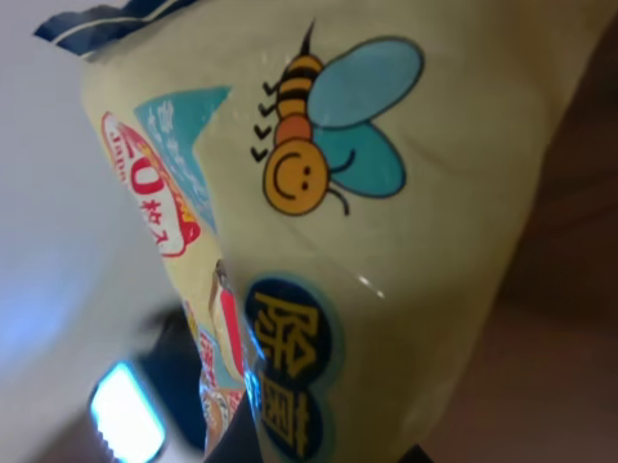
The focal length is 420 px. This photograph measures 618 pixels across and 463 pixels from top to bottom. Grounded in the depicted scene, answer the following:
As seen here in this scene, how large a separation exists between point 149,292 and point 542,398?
31.6 cm

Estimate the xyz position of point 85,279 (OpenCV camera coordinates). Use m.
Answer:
(-0.180, 0.039, 0.331)

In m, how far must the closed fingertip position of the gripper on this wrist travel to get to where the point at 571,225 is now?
0.195

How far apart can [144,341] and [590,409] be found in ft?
1.290

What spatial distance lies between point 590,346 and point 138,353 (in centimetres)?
41.0

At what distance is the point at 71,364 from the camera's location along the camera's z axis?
1.355ft

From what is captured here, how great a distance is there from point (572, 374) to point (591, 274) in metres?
0.053

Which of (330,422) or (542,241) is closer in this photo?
(330,422)

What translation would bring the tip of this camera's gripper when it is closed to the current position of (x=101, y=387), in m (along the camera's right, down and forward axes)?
(-0.192, 0.112, 0.290)

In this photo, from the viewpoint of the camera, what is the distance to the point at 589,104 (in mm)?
222

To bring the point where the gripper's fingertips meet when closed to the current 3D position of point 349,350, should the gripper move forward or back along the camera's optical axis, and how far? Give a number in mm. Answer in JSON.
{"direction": "back", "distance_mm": 33}

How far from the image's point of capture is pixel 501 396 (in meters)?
0.239

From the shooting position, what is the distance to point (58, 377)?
42.3cm

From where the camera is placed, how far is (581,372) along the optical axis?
0.216 metres

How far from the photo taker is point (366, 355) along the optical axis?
0.062 meters

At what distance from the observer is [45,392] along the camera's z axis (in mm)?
440

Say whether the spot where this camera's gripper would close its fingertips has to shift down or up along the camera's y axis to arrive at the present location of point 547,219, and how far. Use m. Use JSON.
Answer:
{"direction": "up", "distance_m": 0.041}

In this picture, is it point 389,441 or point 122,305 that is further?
point 122,305

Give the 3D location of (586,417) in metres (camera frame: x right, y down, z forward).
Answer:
(0.140, 0.094, 0.213)

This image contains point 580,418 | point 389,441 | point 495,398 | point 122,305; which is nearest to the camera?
point 389,441

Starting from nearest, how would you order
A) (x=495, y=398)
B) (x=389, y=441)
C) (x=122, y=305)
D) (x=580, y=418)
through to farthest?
(x=389, y=441)
(x=580, y=418)
(x=495, y=398)
(x=122, y=305)

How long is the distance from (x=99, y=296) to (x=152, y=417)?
121 mm

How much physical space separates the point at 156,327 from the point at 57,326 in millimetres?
98

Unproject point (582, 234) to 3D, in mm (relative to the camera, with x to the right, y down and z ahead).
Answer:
(143, 2, 220)

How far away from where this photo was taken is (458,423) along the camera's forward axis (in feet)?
0.831

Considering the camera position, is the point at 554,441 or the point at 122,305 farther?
the point at 122,305

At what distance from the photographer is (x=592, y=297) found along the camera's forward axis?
215mm
